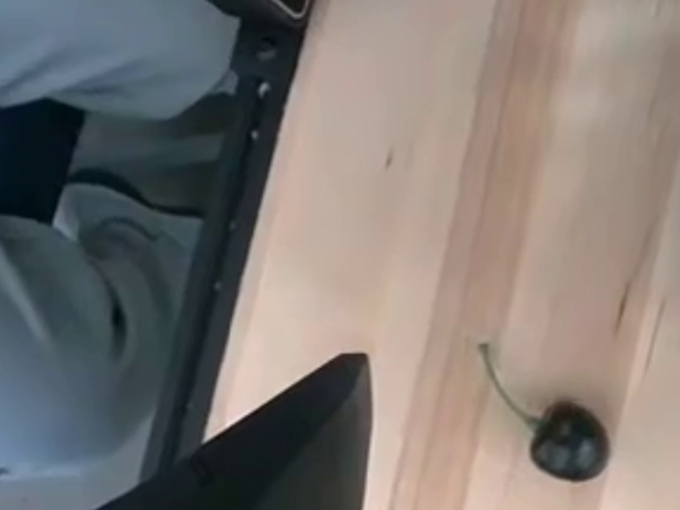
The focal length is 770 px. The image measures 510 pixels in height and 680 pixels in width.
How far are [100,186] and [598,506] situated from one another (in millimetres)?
908

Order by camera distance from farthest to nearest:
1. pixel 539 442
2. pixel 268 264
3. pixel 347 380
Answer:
pixel 268 264
pixel 539 442
pixel 347 380

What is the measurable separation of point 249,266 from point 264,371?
38mm

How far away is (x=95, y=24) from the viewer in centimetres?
61.7

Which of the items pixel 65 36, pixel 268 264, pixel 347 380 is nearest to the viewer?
pixel 347 380

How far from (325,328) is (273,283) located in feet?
0.083

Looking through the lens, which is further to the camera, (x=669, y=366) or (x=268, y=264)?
(x=268, y=264)

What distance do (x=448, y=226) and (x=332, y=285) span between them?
46mm

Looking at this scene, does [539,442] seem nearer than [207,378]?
Yes

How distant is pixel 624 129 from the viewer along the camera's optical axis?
25.0 centimetres

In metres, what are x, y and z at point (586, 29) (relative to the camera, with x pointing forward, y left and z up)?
(0.256, -0.085, 0.078)

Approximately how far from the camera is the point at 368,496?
26.9 cm

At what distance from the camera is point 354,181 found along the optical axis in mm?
279

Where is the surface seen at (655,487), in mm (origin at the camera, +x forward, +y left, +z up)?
(237, -102, -76)

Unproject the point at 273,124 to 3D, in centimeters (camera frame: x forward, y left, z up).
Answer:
(29.1, 2.2, 4.7)

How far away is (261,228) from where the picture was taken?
289mm

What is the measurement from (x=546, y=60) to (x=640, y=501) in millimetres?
152

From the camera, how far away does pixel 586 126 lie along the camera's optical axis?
254 millimetres

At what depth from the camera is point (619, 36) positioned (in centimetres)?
25.2

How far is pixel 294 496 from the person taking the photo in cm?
7.2

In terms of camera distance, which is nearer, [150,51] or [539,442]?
[539,442]

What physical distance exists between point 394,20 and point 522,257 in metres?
0.097

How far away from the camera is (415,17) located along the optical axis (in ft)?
0.908
